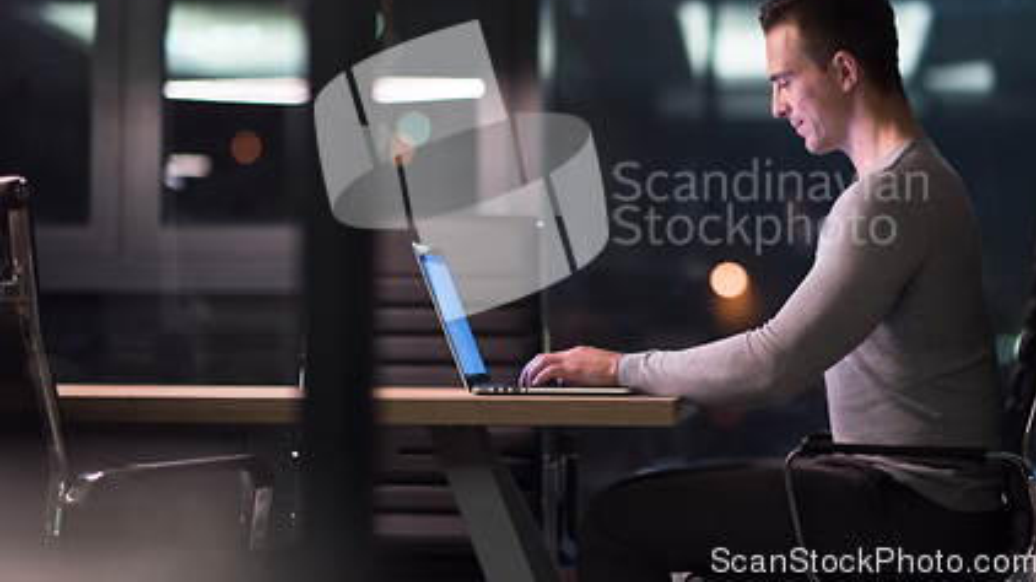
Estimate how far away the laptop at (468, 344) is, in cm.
541.8
